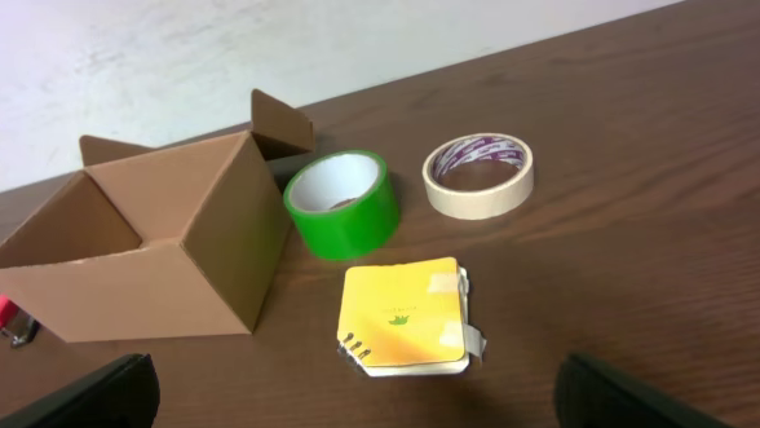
<question>If the goal is alignment with the yellow notepad, is the correct sideways move for the gripper right or left?</question>
<answer>right</answer>
<question>Looking at the image, are the gripper's fingertips to the left or to the right of the box at (140,259)?</question>
<answer>right</answer>
<question>Determine whether a 200 mm forward translation of the gripper moves the fingertips beyond the point level with the yellow notepad. (Y/N)</question>
<answer>Y</answer>
